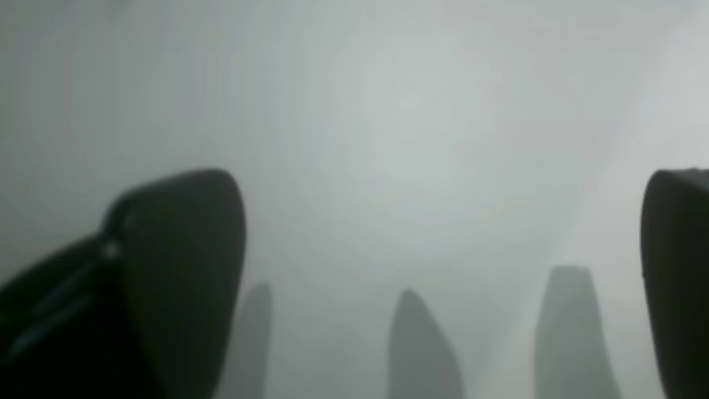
[INFO] point (278,386) z-depth: 0.193 metres.
[INFO] point (642,362) ↔ point (74,25) distance: 0.233 metres.
[INFO] depth of point (74,25): 0.246 metres.
[INFO] point (275,300) z-depth: 0.199 metres.
[INFO] farther from lens, point (372,60) or point (143,58): Point (143,58).
[INFO] point (642,362) or point (361,337) nearer camera: Point (642,362).
[INFO] Distance (point (278,386), point (372,60)): 0.111 metres.
